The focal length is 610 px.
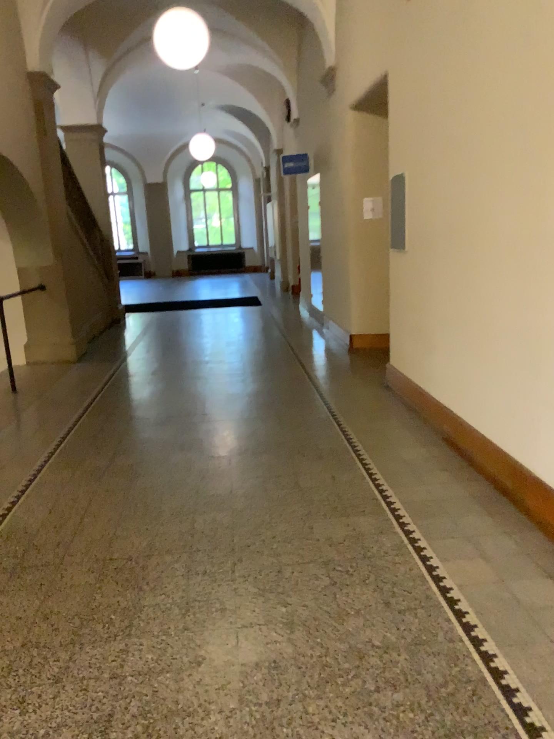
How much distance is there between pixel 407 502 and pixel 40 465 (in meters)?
2.38

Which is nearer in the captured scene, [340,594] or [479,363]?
[340,594]

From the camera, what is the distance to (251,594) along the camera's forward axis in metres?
2.49

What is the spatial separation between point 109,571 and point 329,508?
3.80 ft

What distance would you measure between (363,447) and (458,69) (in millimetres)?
2399

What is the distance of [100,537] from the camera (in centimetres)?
303

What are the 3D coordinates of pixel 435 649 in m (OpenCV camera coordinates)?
(0.56, 1.00, 2.11)

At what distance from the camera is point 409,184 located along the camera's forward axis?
4.69m

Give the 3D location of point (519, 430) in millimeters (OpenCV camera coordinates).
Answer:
(1240, 350, 3088)

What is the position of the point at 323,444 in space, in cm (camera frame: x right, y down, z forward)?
(32, 57, 416)

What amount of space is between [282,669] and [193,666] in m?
0.31

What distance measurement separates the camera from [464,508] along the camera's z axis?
3139 millimetres

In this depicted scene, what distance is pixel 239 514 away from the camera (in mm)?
3219

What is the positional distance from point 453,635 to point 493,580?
43 centimetres

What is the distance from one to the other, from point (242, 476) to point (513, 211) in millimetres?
2124

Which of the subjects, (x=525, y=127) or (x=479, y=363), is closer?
(x=525, y=127)

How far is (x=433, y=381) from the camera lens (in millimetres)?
4363

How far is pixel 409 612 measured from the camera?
91.7 inches

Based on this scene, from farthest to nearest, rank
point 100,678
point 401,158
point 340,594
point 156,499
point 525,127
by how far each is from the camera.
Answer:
point 401,158, point 156,499, point 525,127, point 340,594, point 100,678

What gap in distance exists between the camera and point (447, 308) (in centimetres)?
402

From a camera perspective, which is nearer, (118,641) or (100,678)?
(100,678)

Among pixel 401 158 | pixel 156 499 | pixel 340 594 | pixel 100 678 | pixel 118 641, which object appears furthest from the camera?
pixel 401 158

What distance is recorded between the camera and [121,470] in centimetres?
387
